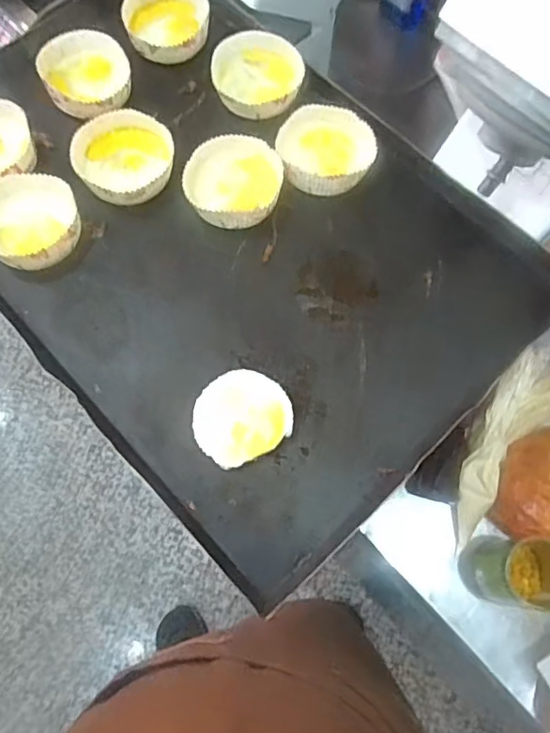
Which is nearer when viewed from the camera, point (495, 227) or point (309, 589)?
point (495, 227)

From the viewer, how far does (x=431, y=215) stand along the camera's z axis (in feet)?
1.769

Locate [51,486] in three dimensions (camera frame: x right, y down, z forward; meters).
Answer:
(-0.598, 0.320, 1.481)

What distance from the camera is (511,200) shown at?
0.520m

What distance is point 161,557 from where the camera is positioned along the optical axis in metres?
1.423

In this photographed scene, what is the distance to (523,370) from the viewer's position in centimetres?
68.8

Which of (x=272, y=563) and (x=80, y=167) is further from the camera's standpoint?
(x=80, y=167)

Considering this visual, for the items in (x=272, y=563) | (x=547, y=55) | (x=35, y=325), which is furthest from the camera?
(x=35, y=325)

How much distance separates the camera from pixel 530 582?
0.650 meters

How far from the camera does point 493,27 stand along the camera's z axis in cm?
33.3

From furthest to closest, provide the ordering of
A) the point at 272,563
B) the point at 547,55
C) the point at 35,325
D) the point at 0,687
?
the point at 0,687
the point at 35,325
the point at 272,563
the point at 547,55

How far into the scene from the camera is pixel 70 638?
1349mm

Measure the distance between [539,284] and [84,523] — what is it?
1.291 meters

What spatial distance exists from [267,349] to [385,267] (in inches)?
5.53

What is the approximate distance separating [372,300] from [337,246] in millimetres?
63

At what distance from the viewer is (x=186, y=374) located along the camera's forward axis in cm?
48.6

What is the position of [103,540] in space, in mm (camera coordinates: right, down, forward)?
(-442, 449, 1430)

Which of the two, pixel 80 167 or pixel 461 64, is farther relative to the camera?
pixel 80 167

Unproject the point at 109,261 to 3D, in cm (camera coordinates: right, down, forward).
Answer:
(-15.7, -9.9, 52.5)

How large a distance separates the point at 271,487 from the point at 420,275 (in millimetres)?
243

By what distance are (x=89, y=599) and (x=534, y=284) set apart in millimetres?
1298

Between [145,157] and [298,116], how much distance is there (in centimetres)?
15.9

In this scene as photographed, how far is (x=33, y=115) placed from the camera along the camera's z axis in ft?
2.068
